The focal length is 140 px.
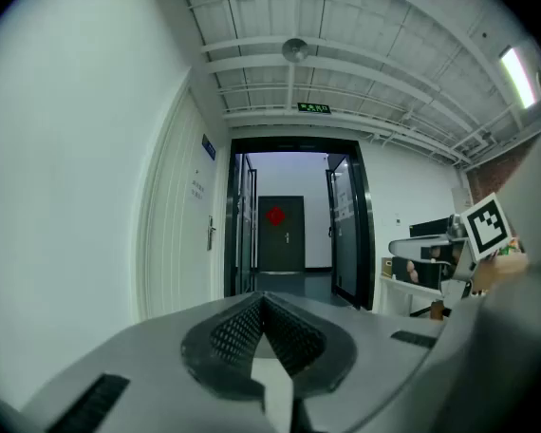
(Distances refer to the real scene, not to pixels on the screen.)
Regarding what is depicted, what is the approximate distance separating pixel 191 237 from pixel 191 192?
1.148ft

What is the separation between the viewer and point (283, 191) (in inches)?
175.27

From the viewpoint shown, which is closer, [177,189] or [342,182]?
[177,189]

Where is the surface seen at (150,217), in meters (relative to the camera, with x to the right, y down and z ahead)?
(-0.570, 0.005, 0.554)

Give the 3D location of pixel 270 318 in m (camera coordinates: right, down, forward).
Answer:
(0.001, 0.075, 0.092)

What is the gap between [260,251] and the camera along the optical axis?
13.369ft

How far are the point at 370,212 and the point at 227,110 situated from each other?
231.4 cm

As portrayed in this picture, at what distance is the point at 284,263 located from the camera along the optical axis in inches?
156.56

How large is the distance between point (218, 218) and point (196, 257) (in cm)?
51.4

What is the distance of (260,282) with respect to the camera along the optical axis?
3122 millimetres

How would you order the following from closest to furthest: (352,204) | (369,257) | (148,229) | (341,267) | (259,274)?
(148,229) → (369,257) → (352,204) → (341,267) → (259,274)

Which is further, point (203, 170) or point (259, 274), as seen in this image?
point (259, 274)

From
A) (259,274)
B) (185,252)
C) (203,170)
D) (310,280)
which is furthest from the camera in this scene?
(259,274)

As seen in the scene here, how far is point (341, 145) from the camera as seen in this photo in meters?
1.970

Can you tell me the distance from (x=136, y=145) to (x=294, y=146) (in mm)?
2031

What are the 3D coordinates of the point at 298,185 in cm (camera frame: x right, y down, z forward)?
(89.2, -98.0, 447.7)

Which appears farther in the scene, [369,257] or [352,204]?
[352,204]

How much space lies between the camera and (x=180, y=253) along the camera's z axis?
83.6 centimetres

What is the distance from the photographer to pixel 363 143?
75.30 inches

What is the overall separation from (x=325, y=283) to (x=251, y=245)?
1.828 meters

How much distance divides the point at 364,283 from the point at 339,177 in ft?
5.474

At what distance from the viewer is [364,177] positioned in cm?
179.4

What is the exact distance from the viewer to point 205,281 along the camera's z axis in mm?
1157
